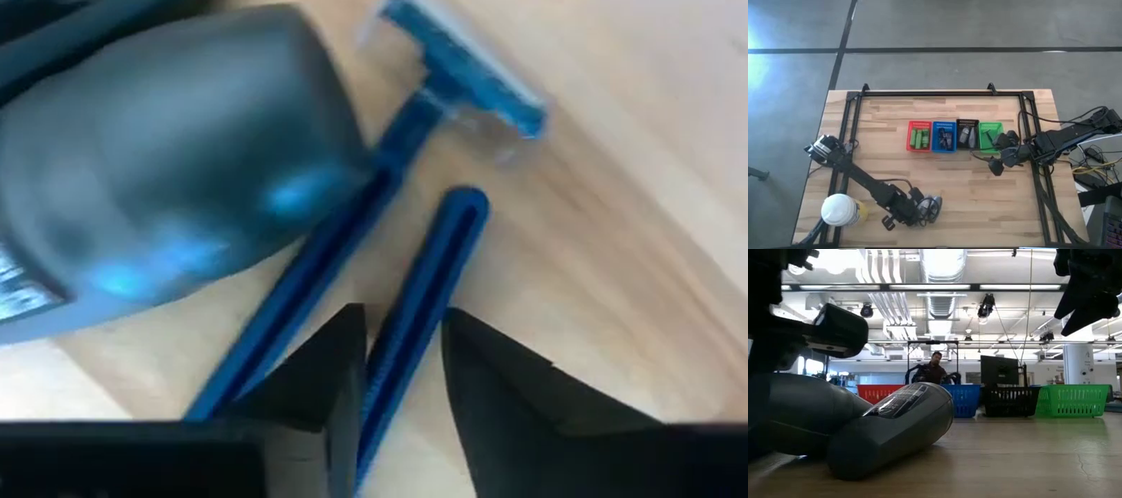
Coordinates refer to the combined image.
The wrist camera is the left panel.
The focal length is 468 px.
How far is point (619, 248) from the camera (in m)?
0.110
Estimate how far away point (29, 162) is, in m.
0.071
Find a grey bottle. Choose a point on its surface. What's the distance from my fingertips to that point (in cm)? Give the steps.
Where the fingertips would meet: pixel (403, 326), depth ≈ 11.0 cm
Grey bottle: pixel (143, 197), depth ≈ 7.0 cm
Ahead = object depth − fingertip depth = 7.0 − 11.0 = -4.0 cm
Right of the fingertips ≈ -4.3 cm
Down from the fingertips ≈ -2.6 cm
Straight-line distance = √(ahead² + right² + down²) = √((-4.0)² + (-4.3)² + (-2.6)²) = 6.4 cm
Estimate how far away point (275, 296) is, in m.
0.109
